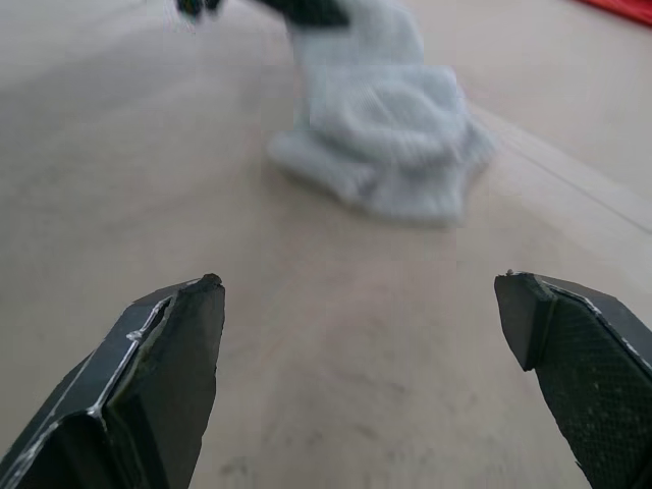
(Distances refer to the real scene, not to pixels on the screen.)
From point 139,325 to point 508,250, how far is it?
6.56 inches

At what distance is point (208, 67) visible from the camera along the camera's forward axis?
0.277m

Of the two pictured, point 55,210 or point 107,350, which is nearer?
point 107,350

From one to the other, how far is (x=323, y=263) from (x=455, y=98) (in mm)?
129

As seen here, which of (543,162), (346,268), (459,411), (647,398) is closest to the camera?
(647,398)

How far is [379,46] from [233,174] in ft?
0.386

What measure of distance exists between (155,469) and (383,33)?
0.247 metres

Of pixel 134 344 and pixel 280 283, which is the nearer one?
pixel 134 344

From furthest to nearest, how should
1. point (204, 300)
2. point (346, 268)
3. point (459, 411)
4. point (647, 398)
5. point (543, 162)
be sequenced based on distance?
point (543, 162) > point (346, 268) > point (459, 411) > point (204, 300) > point (647, 398)

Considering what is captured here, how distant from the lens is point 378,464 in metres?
0.130

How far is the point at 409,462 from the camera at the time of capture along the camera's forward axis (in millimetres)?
130

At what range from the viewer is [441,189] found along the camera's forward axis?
20.8cm

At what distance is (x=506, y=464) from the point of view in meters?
0.128

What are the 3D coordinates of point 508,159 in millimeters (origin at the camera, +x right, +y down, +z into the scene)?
(105, -47, 226)

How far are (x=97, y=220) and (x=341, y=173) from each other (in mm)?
121

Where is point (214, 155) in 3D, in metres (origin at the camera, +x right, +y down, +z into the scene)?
(-0.062, -0.048, 0.221)

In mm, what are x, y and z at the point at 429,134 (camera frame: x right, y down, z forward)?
(55, -56, 209)

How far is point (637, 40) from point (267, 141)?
13.02 inches

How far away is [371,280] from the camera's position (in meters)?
0.173

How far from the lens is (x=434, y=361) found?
150 millimetres

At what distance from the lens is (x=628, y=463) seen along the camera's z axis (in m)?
0.062

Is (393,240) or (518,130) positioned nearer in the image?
(393,240)

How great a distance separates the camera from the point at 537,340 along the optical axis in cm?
8.4
